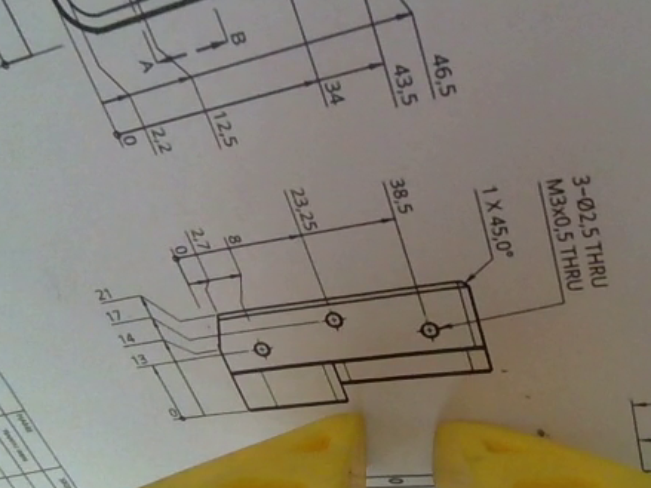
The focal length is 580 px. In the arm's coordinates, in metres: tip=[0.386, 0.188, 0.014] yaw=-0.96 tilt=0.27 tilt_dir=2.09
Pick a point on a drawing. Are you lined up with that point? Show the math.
Drawing: pixel (595, 92)
Spot straight below the gripper: (410, 438)
Error right in the image ≈ 0.021 m
Error up in the image ≈ 0.058 m
Image right, in the arm's axes = (cos(yaw), sin(yaw)) = (cos(-0.96), sin(-0.96)) = (0.574, -0.819)
Image up, in the arm's axes = (-sin(yaw), cos(yaw)) = (0.819, 0.574)
Move = error right * image right + error up * image up = 0.021 * (0.574, -0.819) + 0.058 * (0.819, 0.574) = (0.060, 0.016) m
New position = tip + move = (0.386, 0.188) + (0.060, 0.016) = (0.446, 0.204) m
Distance to move = sqrt(0.060^2 + 0.016^2) = 0.062 m
Lined up (within 0.02 m)? 0.062 >= 0.02, so no
